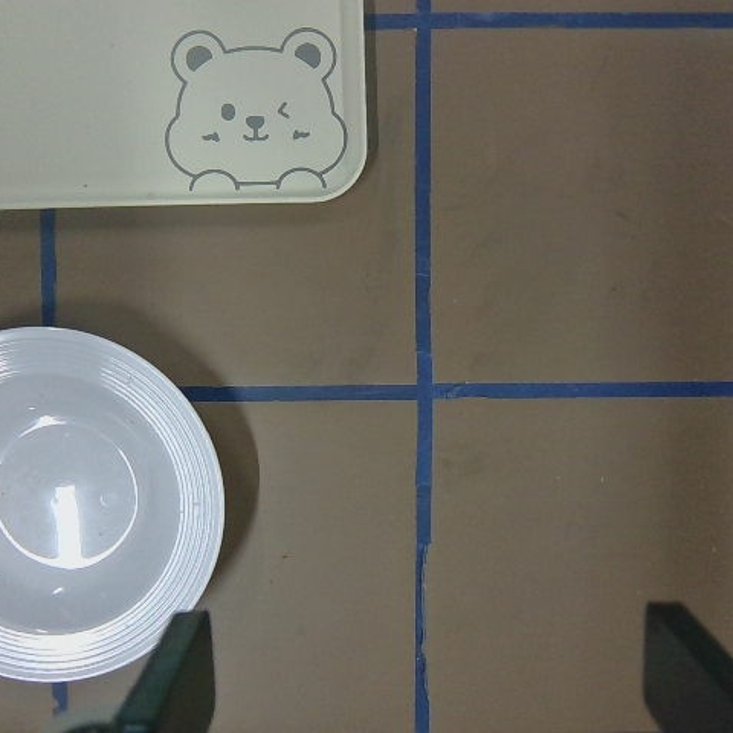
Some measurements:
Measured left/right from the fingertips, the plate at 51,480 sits 224 mm to the left.
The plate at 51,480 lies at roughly 469 mm from the camera.
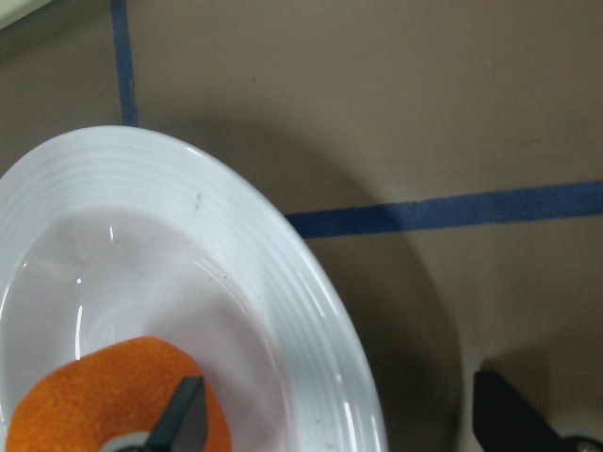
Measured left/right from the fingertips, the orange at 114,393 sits 71 mm to the left.
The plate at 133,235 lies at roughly 178 mm from the camera.
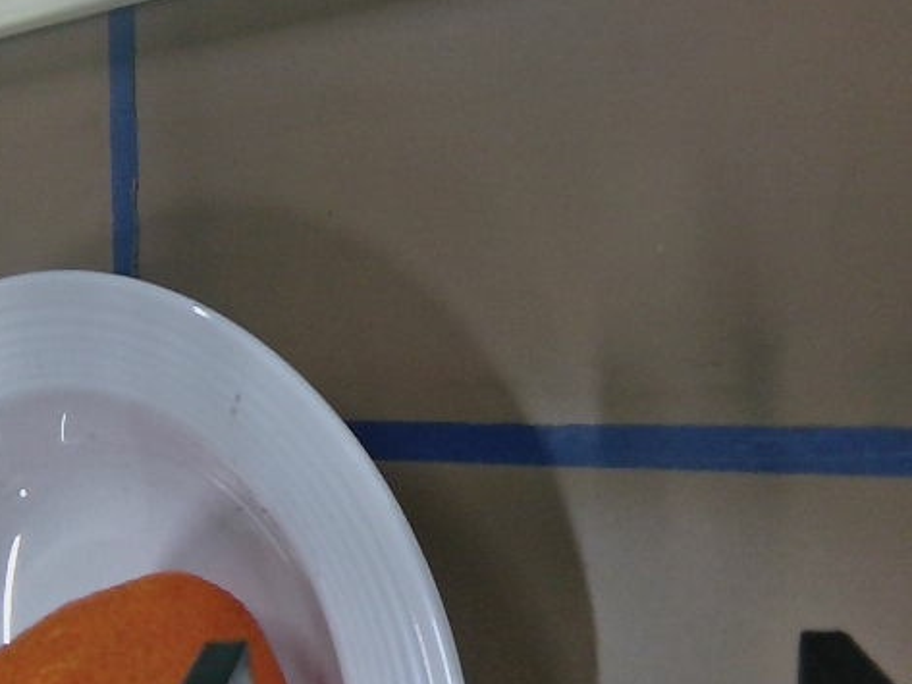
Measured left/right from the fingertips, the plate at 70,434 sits 115 mm to the left.
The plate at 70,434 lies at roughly 241 mm from the camera.
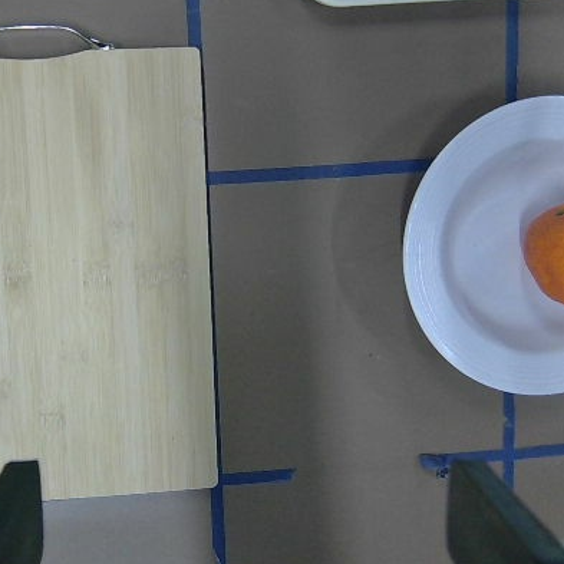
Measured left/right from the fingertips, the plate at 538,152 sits 248 mm to the right.
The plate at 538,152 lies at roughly 499 mm from the camera.
